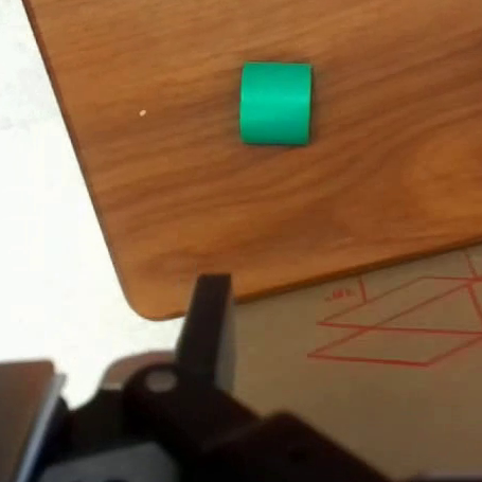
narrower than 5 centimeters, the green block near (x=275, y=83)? yes
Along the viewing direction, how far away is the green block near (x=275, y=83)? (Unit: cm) 31.9 centimeters from the camera.
